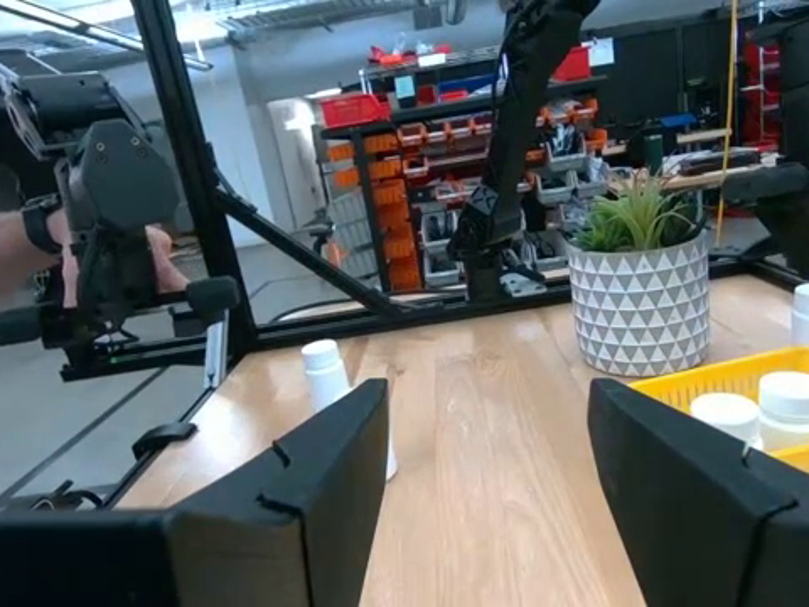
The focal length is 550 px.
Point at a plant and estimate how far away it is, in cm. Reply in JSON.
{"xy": [639, 221], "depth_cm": 50.2}
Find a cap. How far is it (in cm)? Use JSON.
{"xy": [321, 354], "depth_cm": 54.4}
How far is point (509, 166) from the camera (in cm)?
69.5
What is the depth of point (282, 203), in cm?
510.6
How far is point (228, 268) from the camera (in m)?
0.753
